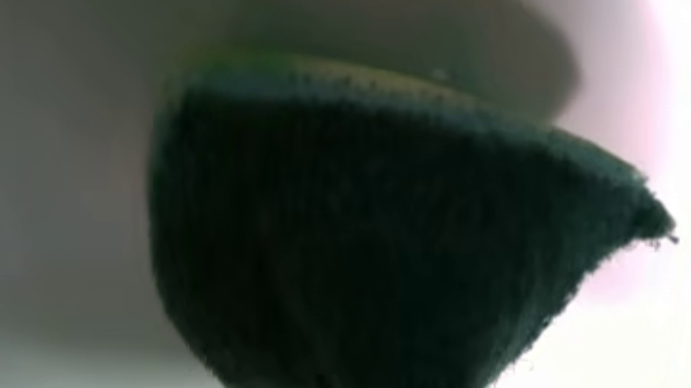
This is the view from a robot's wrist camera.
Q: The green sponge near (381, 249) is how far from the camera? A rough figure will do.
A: 8 cm.
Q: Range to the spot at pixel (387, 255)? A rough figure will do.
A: 8 cm.
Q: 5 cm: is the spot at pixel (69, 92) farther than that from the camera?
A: Yes.
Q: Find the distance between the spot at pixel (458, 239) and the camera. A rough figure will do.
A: 8 cm.
